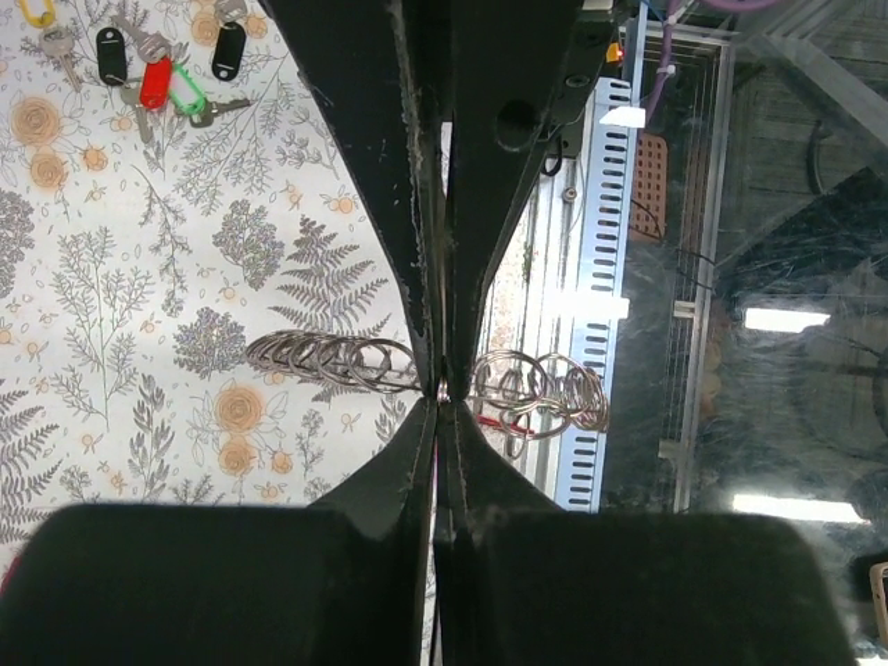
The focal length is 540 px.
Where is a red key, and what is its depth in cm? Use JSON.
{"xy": [158, 72], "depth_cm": 43.9}
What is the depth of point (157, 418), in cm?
44.9
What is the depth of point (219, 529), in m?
0.033
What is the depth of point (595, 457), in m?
0.470
